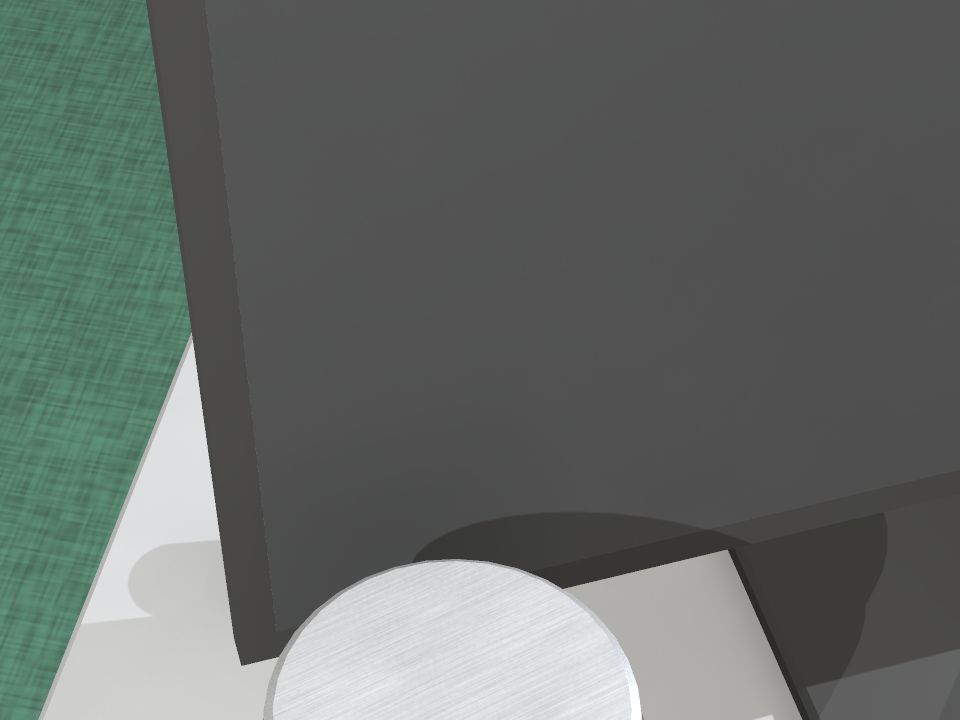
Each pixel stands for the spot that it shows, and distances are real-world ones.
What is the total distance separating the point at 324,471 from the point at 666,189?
97 millimetres

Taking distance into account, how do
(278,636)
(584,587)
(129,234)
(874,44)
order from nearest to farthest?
1. (874,44)
2. (278,636)
3. (584,587)
4. (129,234)

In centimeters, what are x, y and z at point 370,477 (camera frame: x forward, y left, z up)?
(51.9, 2.4, -2.5)

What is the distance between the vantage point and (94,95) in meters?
2.175

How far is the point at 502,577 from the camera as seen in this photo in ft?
1.617

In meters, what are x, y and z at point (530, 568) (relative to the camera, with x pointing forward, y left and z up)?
(0.561, -0.012, -0.049)

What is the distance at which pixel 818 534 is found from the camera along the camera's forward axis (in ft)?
2.216

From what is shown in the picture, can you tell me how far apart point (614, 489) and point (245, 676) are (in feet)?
0.509

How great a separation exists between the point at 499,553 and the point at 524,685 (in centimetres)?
8.0

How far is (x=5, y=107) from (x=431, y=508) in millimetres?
1703

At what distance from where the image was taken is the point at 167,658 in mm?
660

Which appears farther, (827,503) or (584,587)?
(584,587)

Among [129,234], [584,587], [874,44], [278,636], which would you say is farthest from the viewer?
[129,234]

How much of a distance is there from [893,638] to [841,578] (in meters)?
0.023

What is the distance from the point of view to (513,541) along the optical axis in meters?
0.551

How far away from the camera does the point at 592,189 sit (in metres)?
0.470

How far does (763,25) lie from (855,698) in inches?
9.76

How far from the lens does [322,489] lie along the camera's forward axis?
51.7 centimetres

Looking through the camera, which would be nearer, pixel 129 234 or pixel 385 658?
pixel 385 658

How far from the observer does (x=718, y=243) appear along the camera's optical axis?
1.619 ft

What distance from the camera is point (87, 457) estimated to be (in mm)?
1904

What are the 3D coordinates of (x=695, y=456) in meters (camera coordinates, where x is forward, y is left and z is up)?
(0.547, -0.049, -0.022)

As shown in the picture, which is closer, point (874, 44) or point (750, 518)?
point (874, 44)
